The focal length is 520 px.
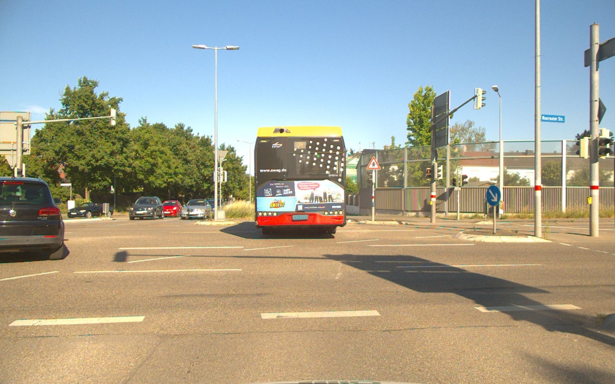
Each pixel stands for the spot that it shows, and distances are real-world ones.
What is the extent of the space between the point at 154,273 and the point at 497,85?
30.7 m

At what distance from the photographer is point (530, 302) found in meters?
6.98

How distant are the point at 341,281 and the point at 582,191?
108 ft

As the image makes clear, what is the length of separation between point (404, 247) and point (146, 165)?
5601 cm

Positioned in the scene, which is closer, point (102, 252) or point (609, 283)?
point (609, 283)

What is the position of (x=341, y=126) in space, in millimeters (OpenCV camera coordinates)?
(801, -1616, 14104)

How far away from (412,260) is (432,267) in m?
0.89

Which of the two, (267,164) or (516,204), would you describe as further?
(516,204)

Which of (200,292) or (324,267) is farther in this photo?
(324,267)

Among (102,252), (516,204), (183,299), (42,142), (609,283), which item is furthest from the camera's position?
(42,142)

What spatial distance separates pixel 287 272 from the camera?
9.27 metres

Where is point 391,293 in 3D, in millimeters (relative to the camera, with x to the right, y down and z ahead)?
(1171, 1470, 7630)

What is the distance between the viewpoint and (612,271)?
9441 millimetres

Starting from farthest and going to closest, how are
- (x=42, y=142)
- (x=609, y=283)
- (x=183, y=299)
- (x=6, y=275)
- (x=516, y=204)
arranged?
(x=42, y=142), (x=516, y=204), (x=6, y=275), (x=609, y=283), (x=183, y=299)

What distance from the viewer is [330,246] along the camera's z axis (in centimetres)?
1297

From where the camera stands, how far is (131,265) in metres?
10.2

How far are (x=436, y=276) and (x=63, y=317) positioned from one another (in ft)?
19.1

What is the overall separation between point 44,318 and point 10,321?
0.37 m

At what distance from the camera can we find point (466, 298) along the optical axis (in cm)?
736

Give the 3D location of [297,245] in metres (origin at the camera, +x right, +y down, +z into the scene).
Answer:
(-0.38, 1.41, 13.43)

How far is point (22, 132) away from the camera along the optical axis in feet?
93.1

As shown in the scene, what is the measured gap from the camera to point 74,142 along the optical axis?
51.5 meters

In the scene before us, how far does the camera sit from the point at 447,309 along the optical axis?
6524mm
